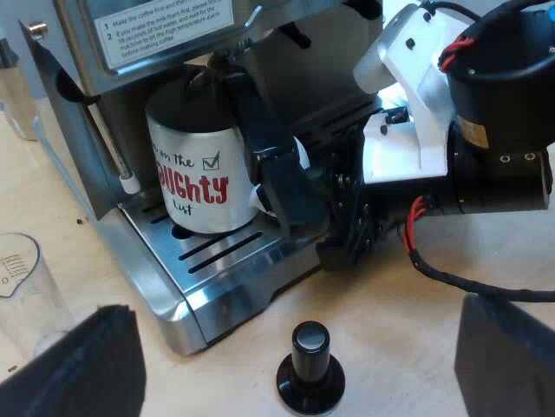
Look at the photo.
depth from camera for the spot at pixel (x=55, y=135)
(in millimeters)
419 mm

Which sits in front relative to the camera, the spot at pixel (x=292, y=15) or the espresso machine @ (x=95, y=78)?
the espresso machine @ (x=95, y=78)

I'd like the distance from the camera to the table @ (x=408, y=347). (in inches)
15.9 in

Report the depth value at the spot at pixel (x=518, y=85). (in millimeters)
253 mm

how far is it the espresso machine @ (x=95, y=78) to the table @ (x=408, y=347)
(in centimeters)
29.1 cm

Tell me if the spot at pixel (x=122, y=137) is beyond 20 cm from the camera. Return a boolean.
true

